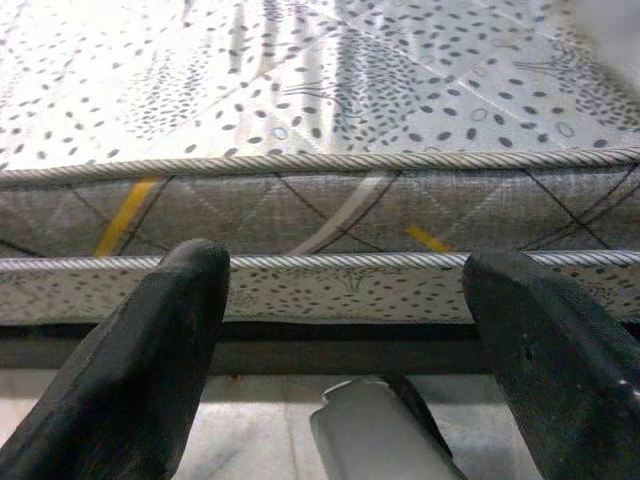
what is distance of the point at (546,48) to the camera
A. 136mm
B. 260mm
B
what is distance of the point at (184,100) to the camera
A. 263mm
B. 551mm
A
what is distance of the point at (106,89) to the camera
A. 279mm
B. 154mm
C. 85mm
A
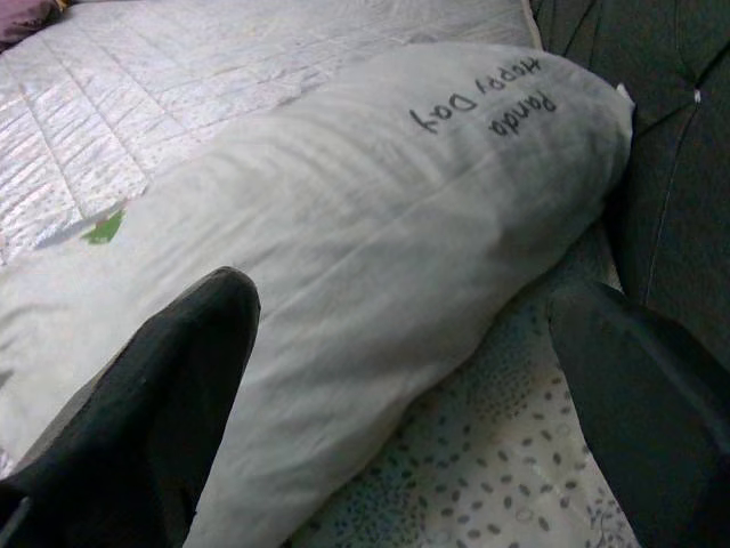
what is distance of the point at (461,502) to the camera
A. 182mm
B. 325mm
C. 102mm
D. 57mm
B
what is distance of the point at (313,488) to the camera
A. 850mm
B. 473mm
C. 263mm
C
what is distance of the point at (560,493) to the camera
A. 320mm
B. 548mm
A
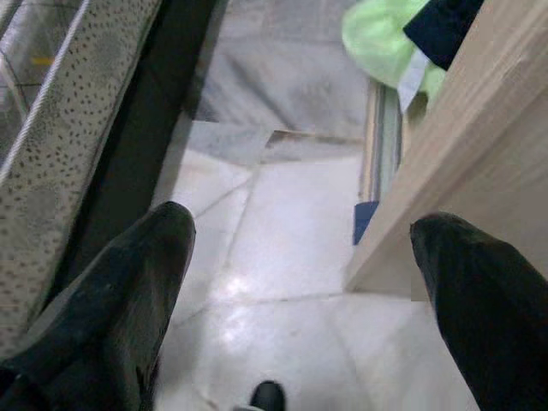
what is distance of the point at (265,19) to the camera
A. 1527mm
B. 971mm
B
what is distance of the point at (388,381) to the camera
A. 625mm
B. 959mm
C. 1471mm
A
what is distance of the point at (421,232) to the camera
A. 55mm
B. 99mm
B
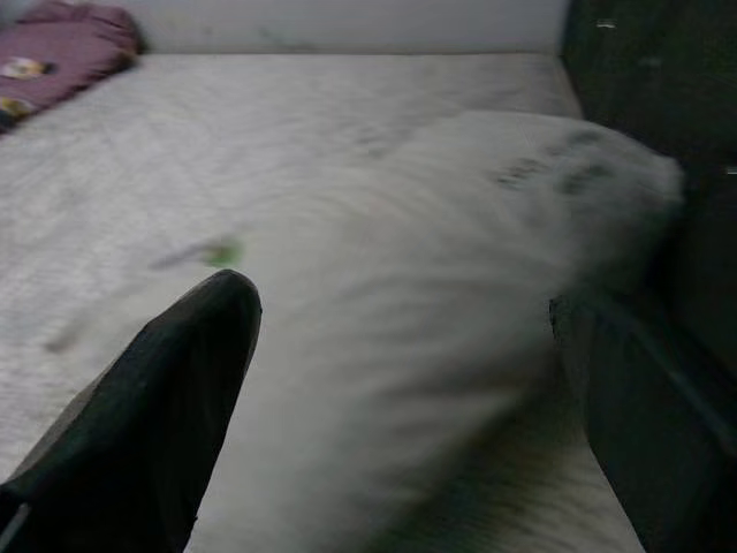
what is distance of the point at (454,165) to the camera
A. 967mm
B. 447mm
B
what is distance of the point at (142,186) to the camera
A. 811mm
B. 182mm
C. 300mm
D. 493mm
A
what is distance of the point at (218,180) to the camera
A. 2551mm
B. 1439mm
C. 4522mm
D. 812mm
D
